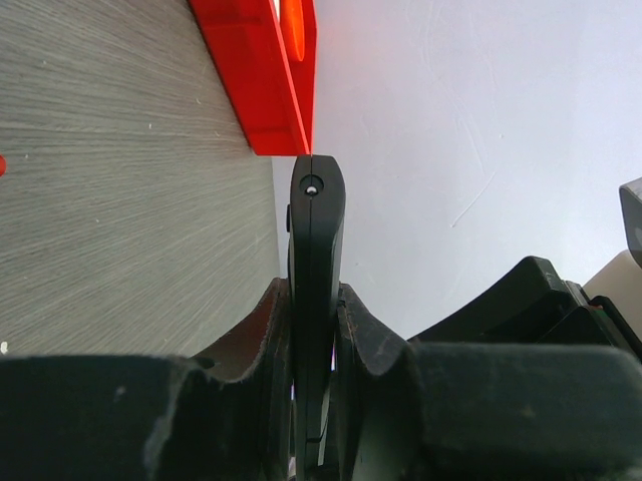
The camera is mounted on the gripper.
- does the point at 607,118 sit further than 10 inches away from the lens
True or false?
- true
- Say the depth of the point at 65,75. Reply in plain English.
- The camera is 7.9 inches from the point at 65,75.
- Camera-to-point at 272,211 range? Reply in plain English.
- Roughly 25.3 inches.
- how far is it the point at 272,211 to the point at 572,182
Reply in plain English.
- They're about 19.9 inches apart.
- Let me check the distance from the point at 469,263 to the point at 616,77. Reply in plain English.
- roughly 14.5 inches
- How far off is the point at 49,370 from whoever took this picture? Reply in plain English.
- Somewhere near 1.3 inches.
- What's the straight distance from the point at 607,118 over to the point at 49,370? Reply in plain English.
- Approximately 31.3 inches.
